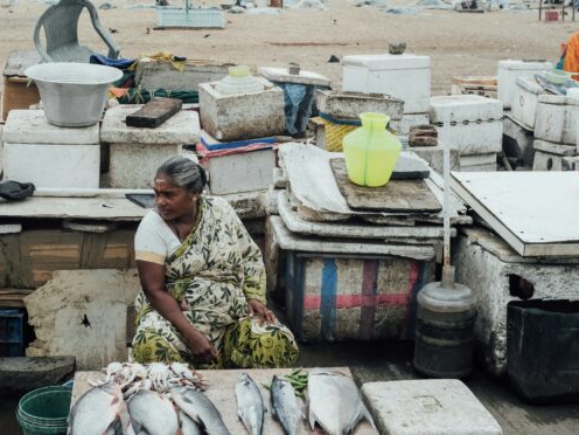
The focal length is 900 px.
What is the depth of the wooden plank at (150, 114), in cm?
588.3
